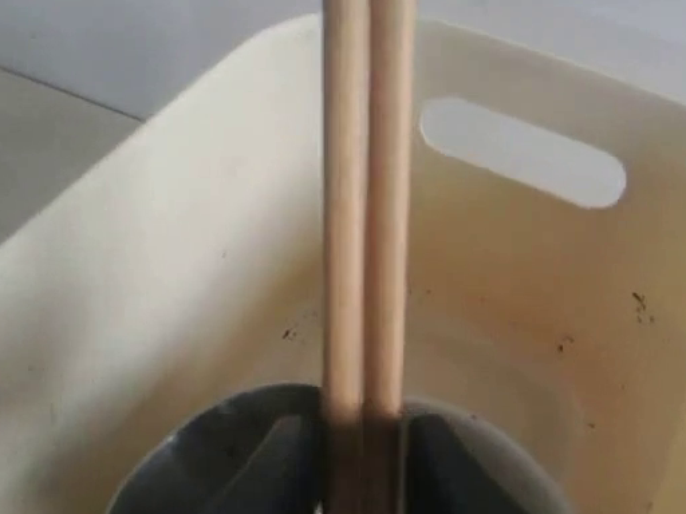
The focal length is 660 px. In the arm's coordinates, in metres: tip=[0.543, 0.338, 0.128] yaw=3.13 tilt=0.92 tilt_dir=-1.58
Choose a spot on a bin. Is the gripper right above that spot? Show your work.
Bin: pixel (681, 388)
Spot straight below the gripper: (365, 465)
Offset right in the picture ≈ 0.103 m
Offset up in the picture ≈ 0.049 m
Picture right, in the arm's axes = (cos(yaw), sin(yaw)) = (cos(3.13), sin(3.13)) = (-1.000, 0.012)
Picture up, in the arm's axes = (-sin(yaw), cos(yaw)) = (-0.012, -1.000)
Move = offset right * picture right + offset up * picture up = 0.103 * (-1.000, 0.012) + 0.049 * (-0.012, -1.000) = (-0.104, -0.048) m
Goal = tip + move = (0.543, 0.338) + (-0.104, -0.048) = (0.439, 0.290) m
Distance to move = sqrt((-0.104)^2 + (-0.048)^2) = 0.115 m
Lined up (within 0.02 m)? 0.115 >= 0.02, so no
